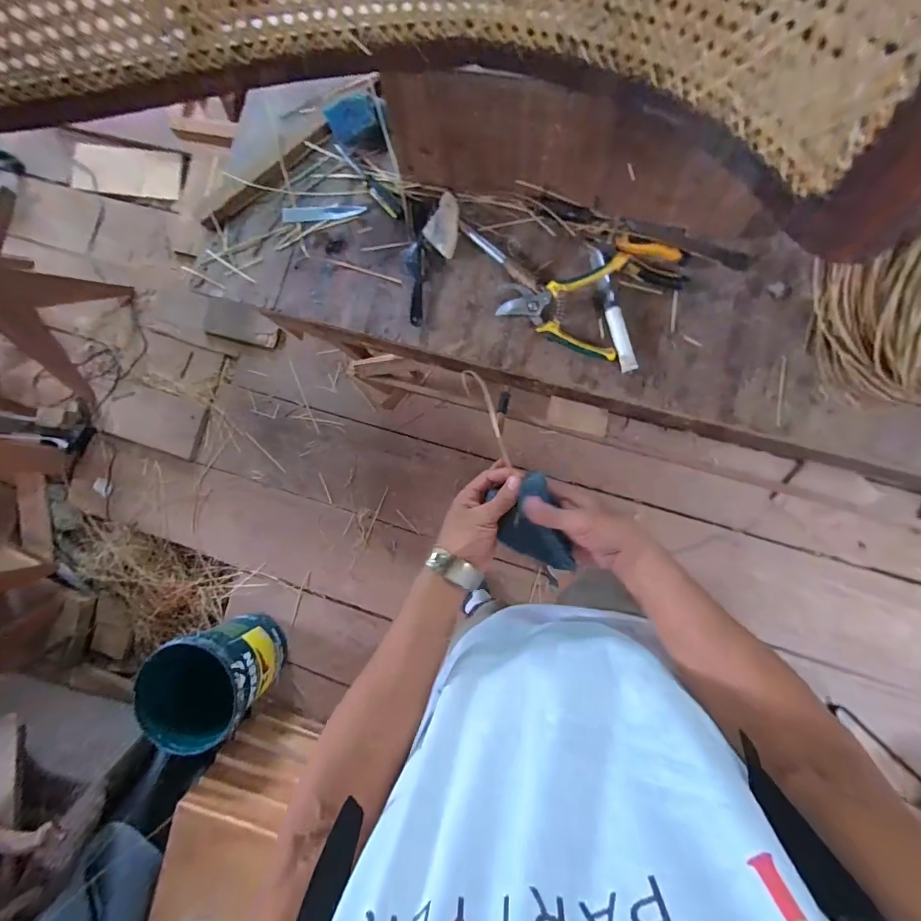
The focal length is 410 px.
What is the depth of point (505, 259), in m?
0.62
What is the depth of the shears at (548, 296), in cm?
60.7
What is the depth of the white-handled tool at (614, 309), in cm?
60.2
